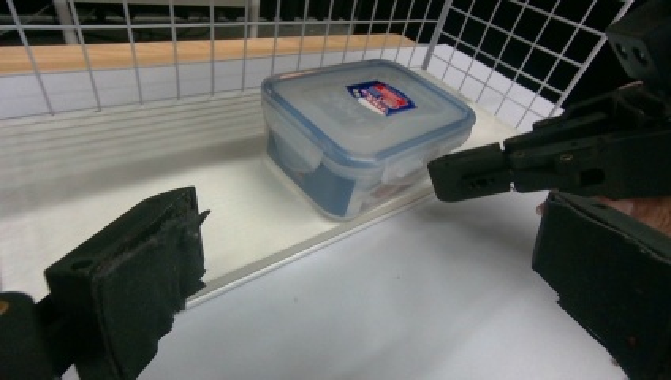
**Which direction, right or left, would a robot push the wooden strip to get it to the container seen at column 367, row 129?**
right

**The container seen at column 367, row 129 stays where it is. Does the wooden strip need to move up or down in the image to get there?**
down

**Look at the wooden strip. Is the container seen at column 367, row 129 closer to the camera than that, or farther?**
closer

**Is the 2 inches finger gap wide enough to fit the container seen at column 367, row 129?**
no

